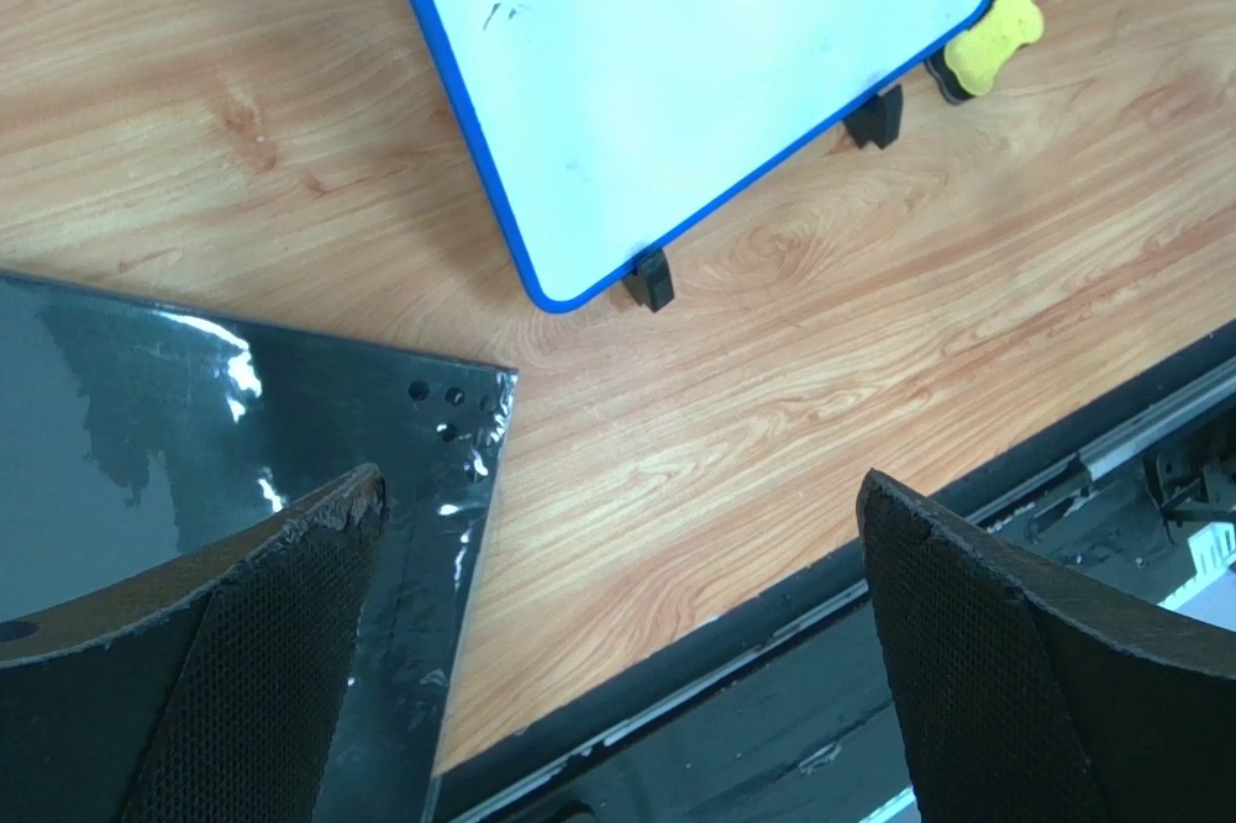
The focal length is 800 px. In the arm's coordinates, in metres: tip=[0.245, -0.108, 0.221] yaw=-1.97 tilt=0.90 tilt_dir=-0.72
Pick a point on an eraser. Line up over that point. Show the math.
Eraser: pixel (994, 36)
Where the gripper would land: (445, 414)
Gap right in the picture ≈ 0.284 m
Gap up in the picture ≈ 0.196 m
Picture right, in the arm's axes = (cos(yaw), sin(yaw)) = (cos(-1.97), sin(-1.97)) = (-0.389, -0.921)
Picture up, in the arm's axes = (-sin(yaw), cos(yaw)) = (0.921, -0.389)
Move = gap right · picture right + gap up · picture up = 0.284 · (-0.389, -0.921) + 0.196 · (0.921, -0.389) = (0.070, -0.338) m
New position = tip + move = (0.245, -0.108) + (0.070, -0.338) = (0.315, -0.446) m
Length of the move = √(0.070² + (-0.338)²) = 0.345 m
Lined up to begin with (within 0.02 m)? 0.345 ≥ 0.02, so no
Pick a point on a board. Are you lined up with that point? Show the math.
Board: pixel (695, 66)
Where the gripper would land: (445, 414)
Gap right in the picture ≈ 0.082 m
Gap up in the picture ≈ 0.133 m
Picture right, in the arm's axes = (cos(yaw), sin(yaw)) = (cos(-1.97), sin(-1.97)) = (-0.389, -0.921)
Picture up, in the arm's axes = (-sin(yaw), cos(yaw)) = (0.921, -0.389)
Move = gap right · picture right + gap up · picture up = 0.082 · (-0.389, -0.921) + 0.133 · (0.921, -0.389) = (0.091, -0.127) m
New position = tip + move = (0.245, -0.108) + (0.091, -0.127) = (0.336, -0.235) m
Length of the move = √(0.091² + (-0.127)²) = 0.156 m
Lined up (within 0.02 m)? 0.156 ≥ 0.02, so no
